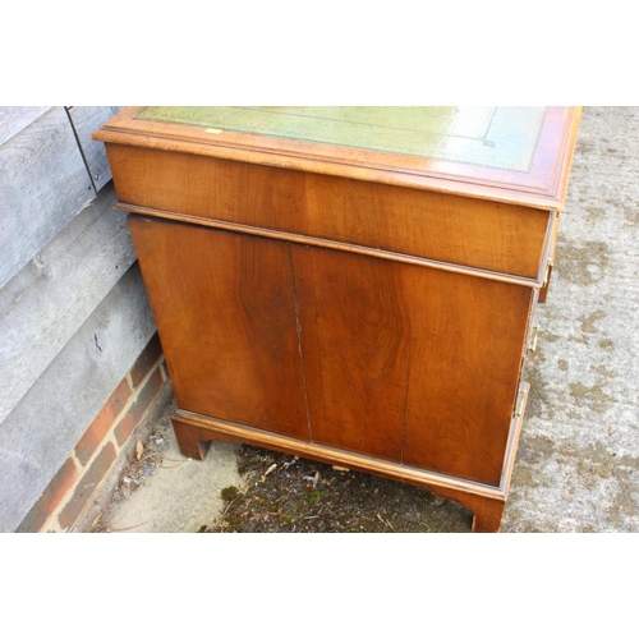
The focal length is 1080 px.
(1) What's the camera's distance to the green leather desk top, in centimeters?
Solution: 150 cm.
